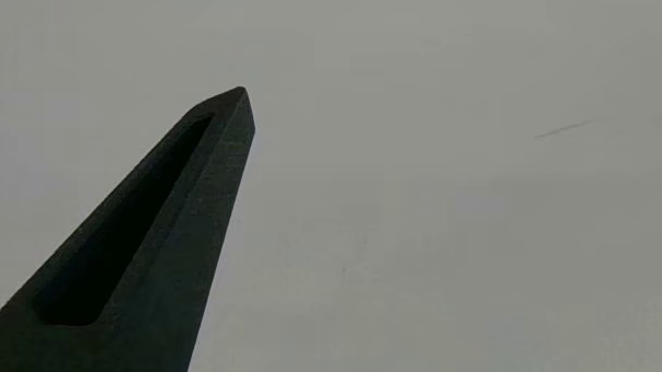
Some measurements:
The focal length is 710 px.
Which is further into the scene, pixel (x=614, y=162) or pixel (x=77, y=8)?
Pixel (x=77, y=8)
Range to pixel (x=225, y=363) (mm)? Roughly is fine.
About 282 mm
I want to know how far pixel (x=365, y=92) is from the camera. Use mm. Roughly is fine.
About 357 mm
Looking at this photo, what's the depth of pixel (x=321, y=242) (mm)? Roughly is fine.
About 306 mm
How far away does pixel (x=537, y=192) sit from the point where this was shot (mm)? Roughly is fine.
About 304 mm
